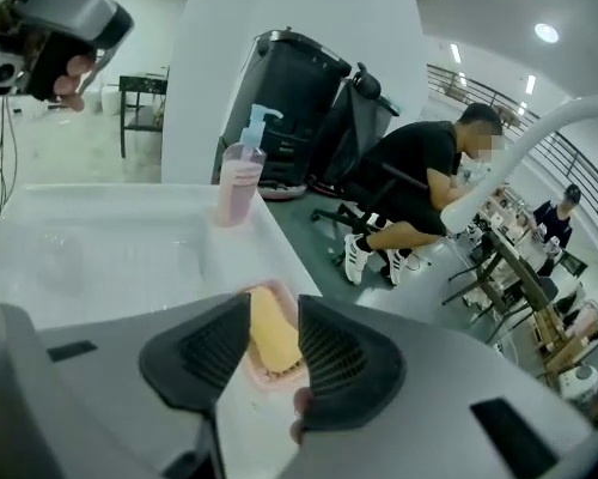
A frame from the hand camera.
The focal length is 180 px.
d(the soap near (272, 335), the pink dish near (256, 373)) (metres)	0.042
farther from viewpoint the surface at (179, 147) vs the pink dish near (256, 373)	surface at (179, 147)
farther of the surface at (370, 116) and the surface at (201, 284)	surface at (370, 116)
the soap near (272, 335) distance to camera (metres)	0.187
